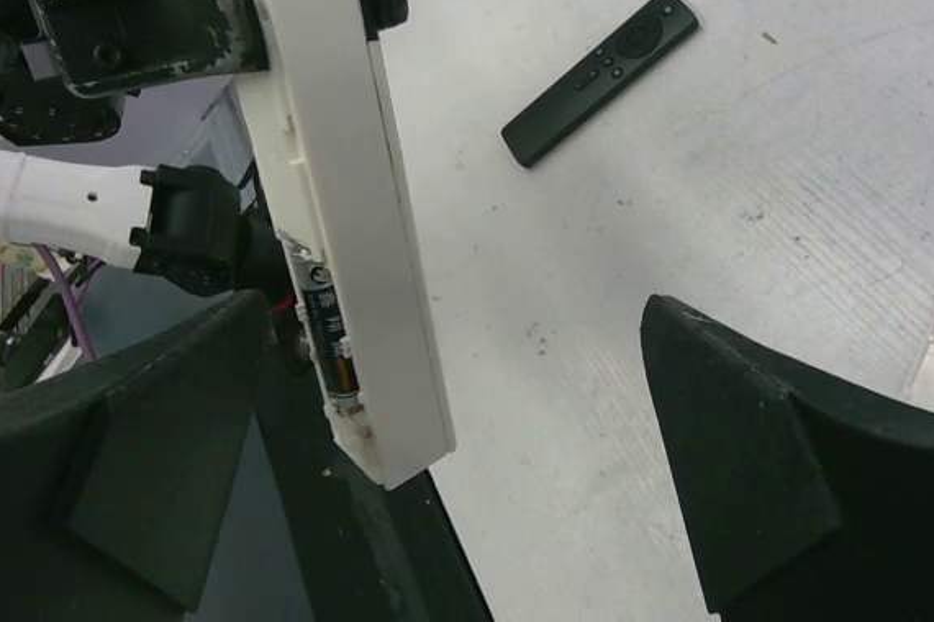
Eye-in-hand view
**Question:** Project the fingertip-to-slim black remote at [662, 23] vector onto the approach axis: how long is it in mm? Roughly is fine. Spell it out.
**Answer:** two hundred ninety millimetres

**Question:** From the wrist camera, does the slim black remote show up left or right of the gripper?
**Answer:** right

